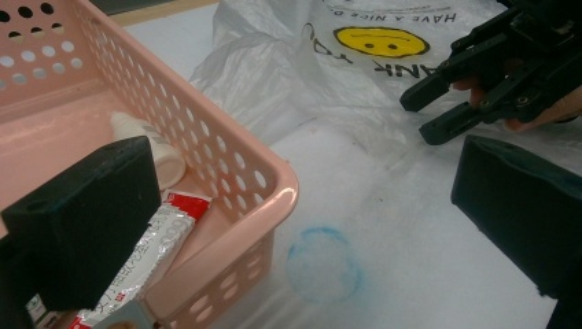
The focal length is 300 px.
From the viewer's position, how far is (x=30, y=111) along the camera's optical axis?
0.840 ft

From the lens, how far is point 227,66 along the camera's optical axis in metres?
0.324

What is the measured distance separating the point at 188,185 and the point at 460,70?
0.767 ft

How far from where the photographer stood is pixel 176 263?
0.565 ft

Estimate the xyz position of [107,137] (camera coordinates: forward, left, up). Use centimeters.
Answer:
(24.1, 15.0, 2.2)

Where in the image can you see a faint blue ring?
(323,263)

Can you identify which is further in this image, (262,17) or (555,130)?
(262,17)

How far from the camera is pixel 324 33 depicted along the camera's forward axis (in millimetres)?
386

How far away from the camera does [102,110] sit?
0.263m

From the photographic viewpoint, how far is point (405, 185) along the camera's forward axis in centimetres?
22.4

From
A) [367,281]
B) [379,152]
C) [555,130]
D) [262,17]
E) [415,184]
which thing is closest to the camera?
[367,281]

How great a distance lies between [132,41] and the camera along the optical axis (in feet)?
0.607

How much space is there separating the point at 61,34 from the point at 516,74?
36.7cm

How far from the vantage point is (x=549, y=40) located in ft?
0.657

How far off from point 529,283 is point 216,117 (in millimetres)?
205

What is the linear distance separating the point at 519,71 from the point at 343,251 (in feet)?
0.589

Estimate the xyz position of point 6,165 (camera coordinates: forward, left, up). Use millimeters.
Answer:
(217, 209, 0)

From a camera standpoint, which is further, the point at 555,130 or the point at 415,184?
the point at 555,130
